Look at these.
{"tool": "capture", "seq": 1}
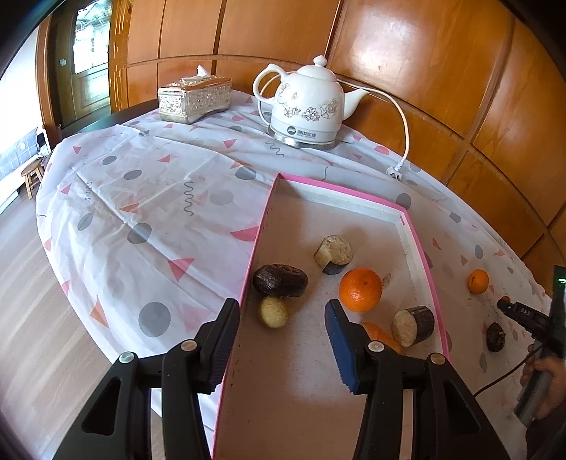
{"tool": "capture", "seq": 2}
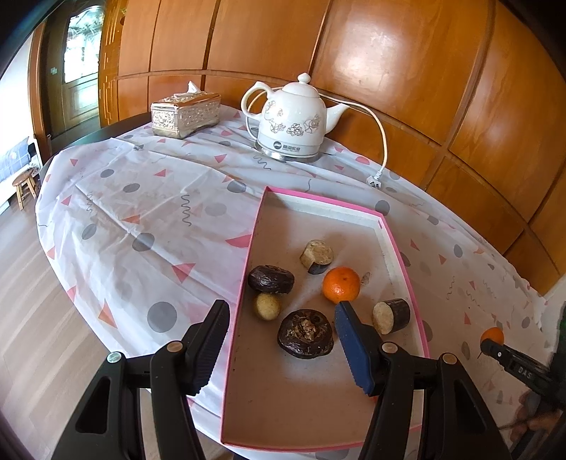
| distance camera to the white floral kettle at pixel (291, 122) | 15.0 in |
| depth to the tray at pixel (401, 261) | 9.7 in |
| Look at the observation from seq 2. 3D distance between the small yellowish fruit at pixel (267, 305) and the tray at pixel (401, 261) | 7.1 in |
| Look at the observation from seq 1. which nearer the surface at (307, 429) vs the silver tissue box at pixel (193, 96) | The surface at (307, 429) |
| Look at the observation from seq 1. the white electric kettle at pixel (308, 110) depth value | 13.4 in |
